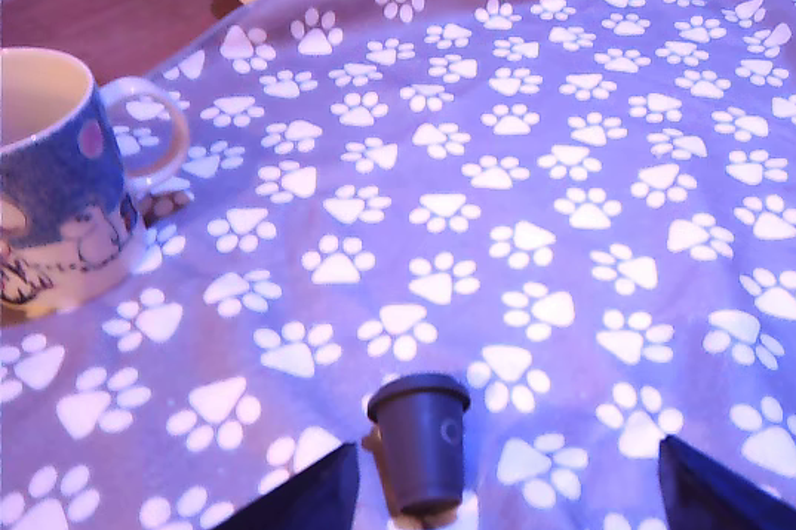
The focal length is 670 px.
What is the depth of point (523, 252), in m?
0.312
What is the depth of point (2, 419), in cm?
24.9
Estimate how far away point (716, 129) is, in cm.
38.1
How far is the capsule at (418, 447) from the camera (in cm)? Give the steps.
Real size ≈ 4.6 cm
Opposite edges: (418, 373), (418, 515)
Size in the image = 515 - 373 = 142 px
Depth = focal length * real size / size in the image = 670 * 4.6 / 142 = 21.7 cm
